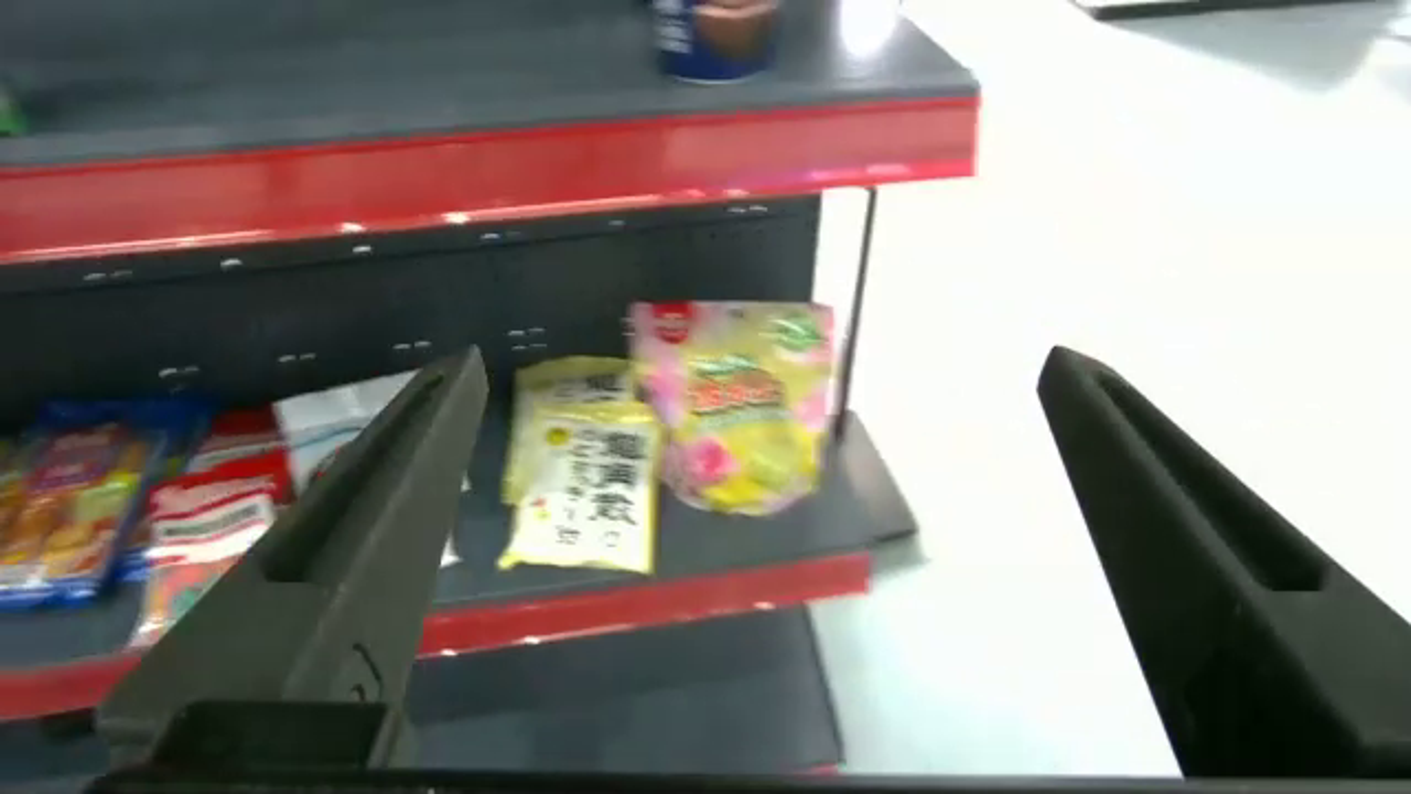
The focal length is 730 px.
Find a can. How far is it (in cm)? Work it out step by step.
Location: (722, 45)
Edges: (658, 40), (777, 40)
Span in pixels = 777 - 658 = 119 px
True span: about 5.8 cm
Distance from the camera = focal length * true span / span in pixels = 730 * 5.8 / 119 = 35.6 cm
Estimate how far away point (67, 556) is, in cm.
62.8
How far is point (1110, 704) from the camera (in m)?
1.060
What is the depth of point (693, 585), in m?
0.641
